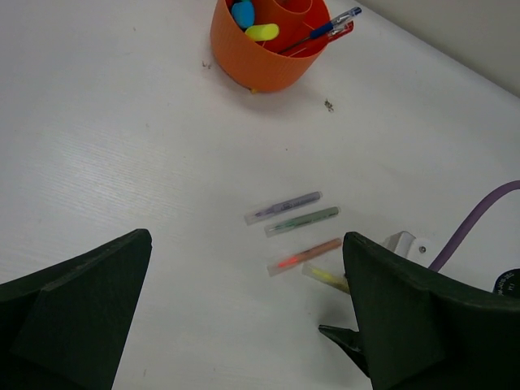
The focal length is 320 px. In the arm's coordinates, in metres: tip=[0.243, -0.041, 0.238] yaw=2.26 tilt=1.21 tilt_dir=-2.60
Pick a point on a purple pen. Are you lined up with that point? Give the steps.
Purple pen: pixel (284, 208)
Where the gripper would land if lowered straight down: (175, 271)
Error right in the picture ≈ 0.132 m
Error up in the picture ≈ 0.085 m
Picture right, in the arm's axes = (cos(yaw), sin(yaw)) = (cos(2.26), sin(2.26)) = (-0.636, 0.772)
Picture up, in the arm's axes = (-sin(yaw), cos(yaw)) = (-0.772, -0.636)
Move = error right × picture right + error up × picture up = 0.132 × (-0.636, 0.772) + 0.085 × (-0.772, -0.636) = (-0.150, 0.048) m
Target = tip + move = (0.243, -0.041) + (-0.150, 0.048) = (0.093, 0.007) m
Distance to move = √((-0.150)² + 0.048²) = 0.157 m
Lined up (within 0.02 m)? 0.157 ≥ 0.02, so no
